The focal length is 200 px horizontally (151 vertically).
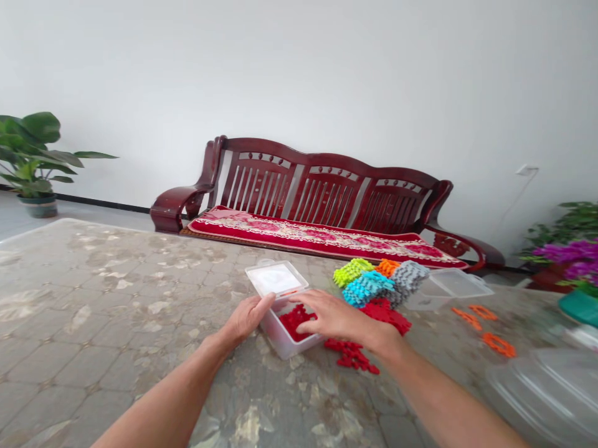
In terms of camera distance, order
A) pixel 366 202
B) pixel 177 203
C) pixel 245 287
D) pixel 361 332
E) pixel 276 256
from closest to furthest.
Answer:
pixel 361 332, pixel 245 287, pixel 276 256, pixel 177 203, pixel 366 202

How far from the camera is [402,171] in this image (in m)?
1.457

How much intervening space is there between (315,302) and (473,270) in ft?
4.238

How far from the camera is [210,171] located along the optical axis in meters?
1.239

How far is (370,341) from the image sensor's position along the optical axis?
28.2 centimetres

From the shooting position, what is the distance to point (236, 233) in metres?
0.961

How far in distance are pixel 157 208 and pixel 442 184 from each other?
71.28 inches

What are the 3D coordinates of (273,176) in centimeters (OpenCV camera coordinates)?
(-18.0, -44.3, 134.6)

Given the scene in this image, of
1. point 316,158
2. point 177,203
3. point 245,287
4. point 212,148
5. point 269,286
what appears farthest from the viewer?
point 316,158

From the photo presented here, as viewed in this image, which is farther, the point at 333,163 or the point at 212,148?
the point at 333,163

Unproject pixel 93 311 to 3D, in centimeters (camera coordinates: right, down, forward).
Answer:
(-38.4, 21.7, 32.9)

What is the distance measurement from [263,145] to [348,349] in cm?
135.9

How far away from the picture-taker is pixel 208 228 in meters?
0.938

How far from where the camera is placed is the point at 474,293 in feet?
1.943

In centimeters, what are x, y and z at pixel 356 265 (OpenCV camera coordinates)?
(15.5, 15.3, 56.6)

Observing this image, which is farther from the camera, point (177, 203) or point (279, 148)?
point (279, 148)

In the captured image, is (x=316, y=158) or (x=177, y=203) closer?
(x=177, y=203)

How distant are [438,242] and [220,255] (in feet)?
5.128

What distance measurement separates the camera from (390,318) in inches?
18.42

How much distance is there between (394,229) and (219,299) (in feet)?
5.131

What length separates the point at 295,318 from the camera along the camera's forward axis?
38.9 cm

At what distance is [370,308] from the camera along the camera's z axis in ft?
1.553

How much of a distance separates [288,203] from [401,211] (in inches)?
35.48
